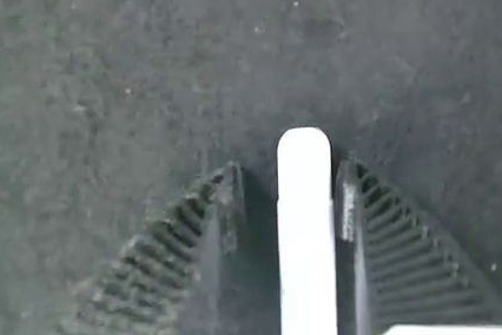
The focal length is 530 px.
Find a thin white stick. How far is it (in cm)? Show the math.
Position in the image: (305, 249)
Edges: (280, 266), (335, 264)
Size in the image = sqrt((335 - 280)**2 + (266 - 264)**2) = 55 px
True size ~ 1.2 cm
Depth = focal length * true size / size in the image = 530 * 1.2 / 55 = 11.6 cm
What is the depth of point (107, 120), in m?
0.12
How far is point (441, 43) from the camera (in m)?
0.12
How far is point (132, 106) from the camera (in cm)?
11.8
